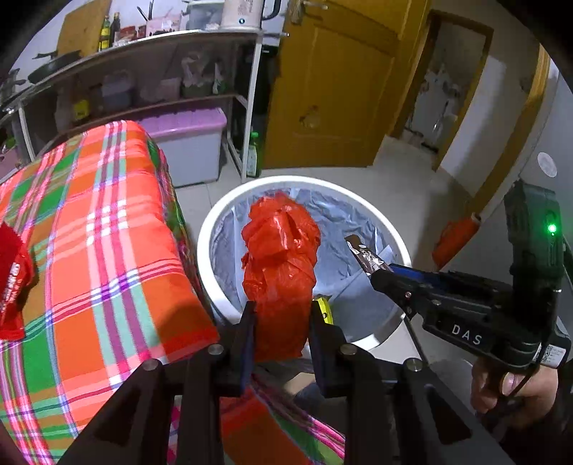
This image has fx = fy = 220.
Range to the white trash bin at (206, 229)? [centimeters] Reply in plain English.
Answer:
Looks like 21.8 cm.
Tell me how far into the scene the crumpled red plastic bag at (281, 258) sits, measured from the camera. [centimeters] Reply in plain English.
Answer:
Estimated at 11.7 cm.
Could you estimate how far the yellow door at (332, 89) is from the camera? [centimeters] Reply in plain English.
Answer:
Roughly 86.6 cm.
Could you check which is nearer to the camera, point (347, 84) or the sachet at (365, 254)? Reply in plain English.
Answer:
The sachet at (365, 254) is closest.
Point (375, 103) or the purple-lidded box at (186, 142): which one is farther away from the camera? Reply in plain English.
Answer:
Point (375, 103), by depth.
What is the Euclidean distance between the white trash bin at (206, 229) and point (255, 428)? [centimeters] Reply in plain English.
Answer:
That's roughly 18.7 cm.
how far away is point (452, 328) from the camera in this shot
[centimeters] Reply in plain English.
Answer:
Point (452, 328) sits about 8.8 cm away.
